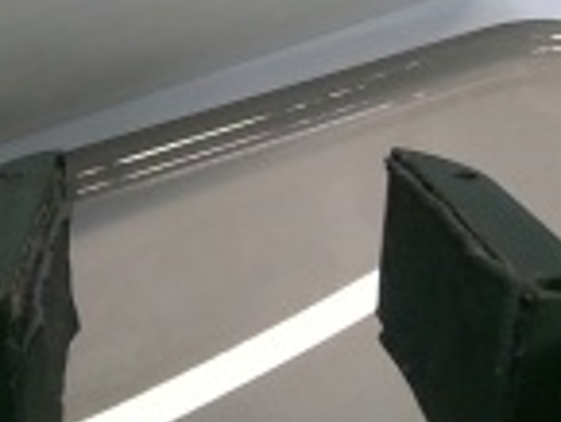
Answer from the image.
Q: Looking at this photo, is the surface at x=206, y=9 or the surface at x=551, y=195 farther from where the picture was taken?
[A] the surface at x=551, y=195
[B] the surface at x=206, y=9
A: [A] the surface at x=551, y=195
Q: Is the surface at x=303, y=183 nearer to the camera than the surface at x=13, y=94, or the other way round?
[A] the surface at x=13, y=94
[B] the surface at x=303, y=183
A: [A] the surface at x=13, y=94
Q: How far does the surface at x=218, y=338 sit from the surface at x=551, y=195?
[A] 82 mm
[B] 40 mm
A: [A] 82 mm
Q: What depth does the camera see the surface at x=75, y=358 at?
[A] 80 mm
[B] 140 mm
A: [B] 140 mm
